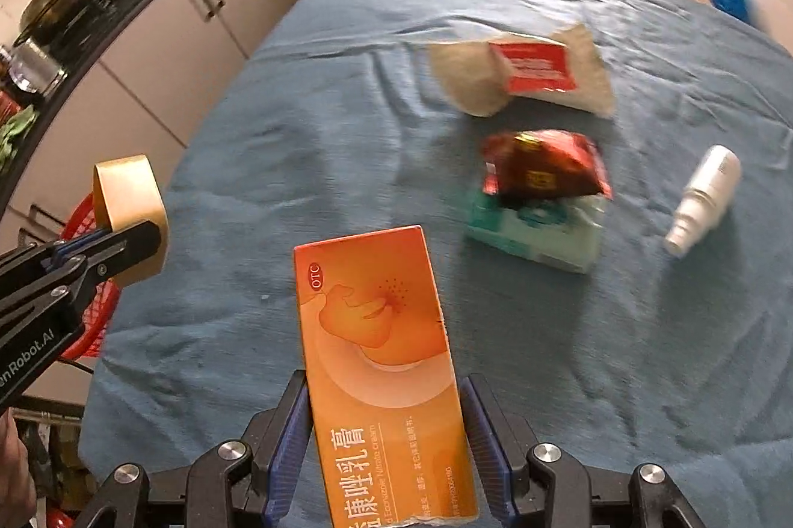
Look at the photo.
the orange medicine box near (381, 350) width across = 4.6 cm.
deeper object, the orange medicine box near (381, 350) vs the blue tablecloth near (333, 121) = The blue tablecloth.
